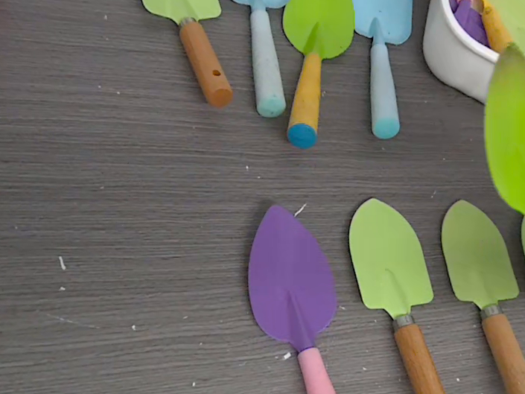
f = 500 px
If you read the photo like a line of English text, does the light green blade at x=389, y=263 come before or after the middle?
after
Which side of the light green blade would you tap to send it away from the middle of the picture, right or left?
left
